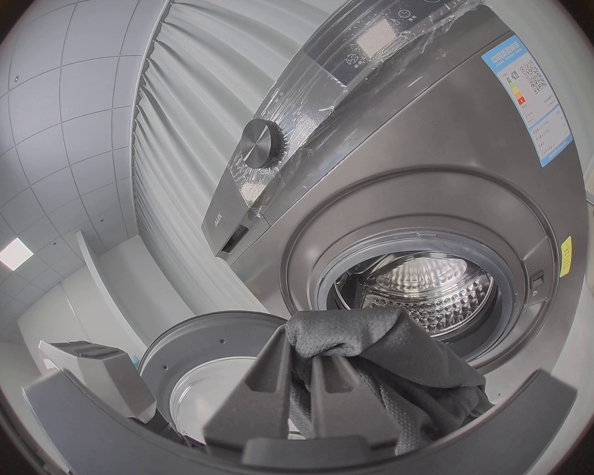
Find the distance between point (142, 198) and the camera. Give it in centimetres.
208.5
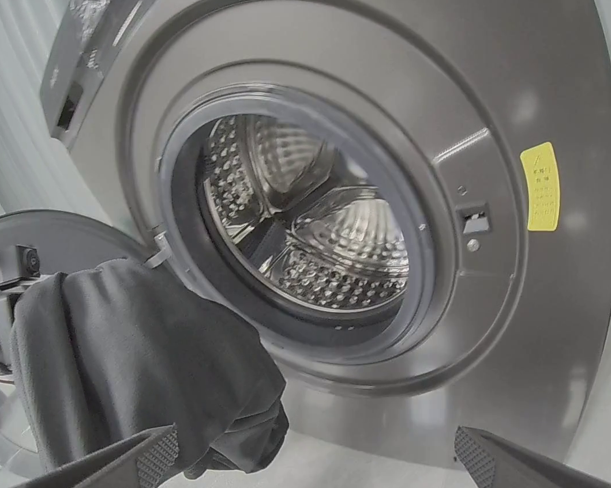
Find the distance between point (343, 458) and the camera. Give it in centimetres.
50.8
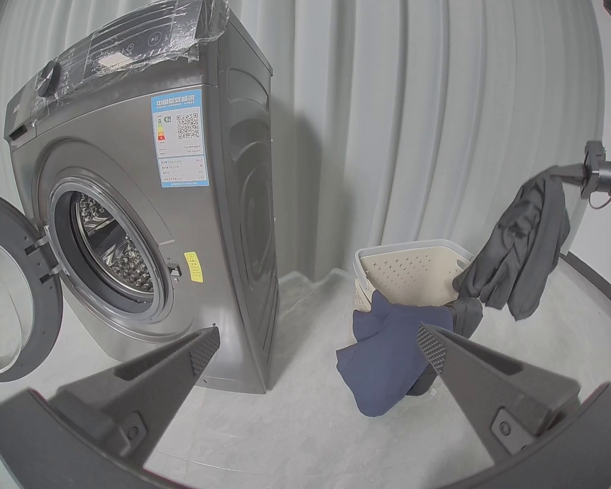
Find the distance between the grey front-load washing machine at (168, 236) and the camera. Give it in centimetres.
27.6
